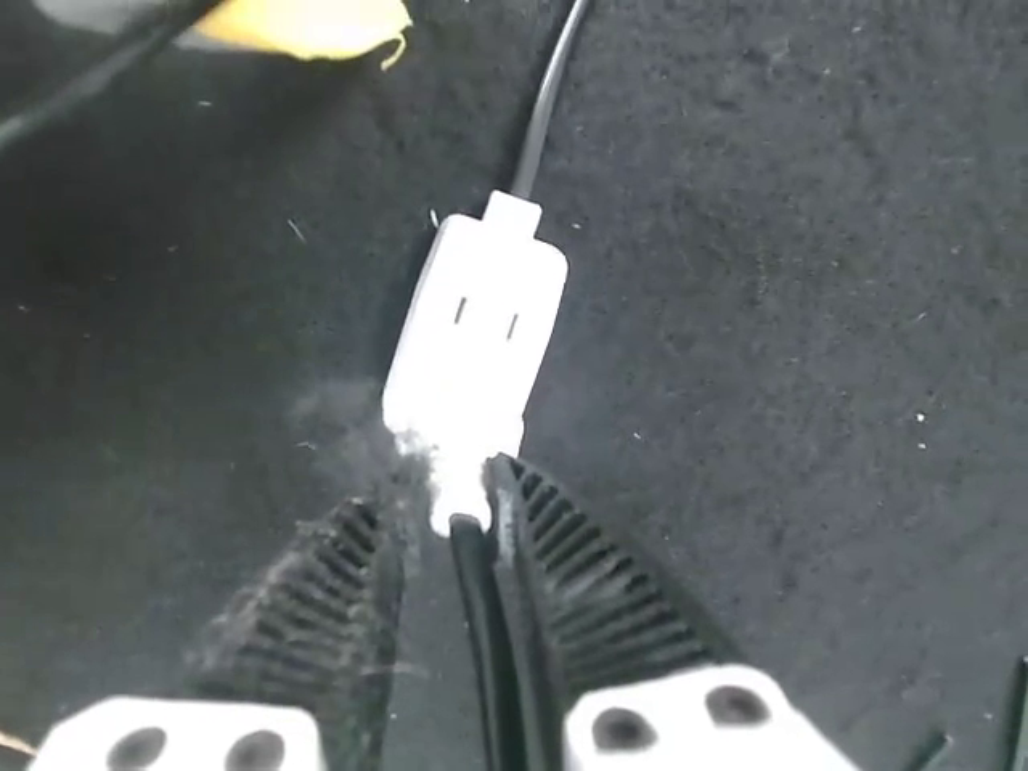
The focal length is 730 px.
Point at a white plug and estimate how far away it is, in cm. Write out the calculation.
Position in the image: (490, 285)
Edge pixels: (400, 344), (533, 381)
Span in the image = sqrt((533 - 400)^2 + (381 - 344)^2) = 138 px
Real span ≈ 2.9 cm
Distance from the camera = focal length * real span / span in the image = 730 * 2.9 / 138 = 15.3 cm
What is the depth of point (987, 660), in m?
0.230
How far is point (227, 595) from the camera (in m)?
0.185
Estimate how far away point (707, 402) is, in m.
0.186
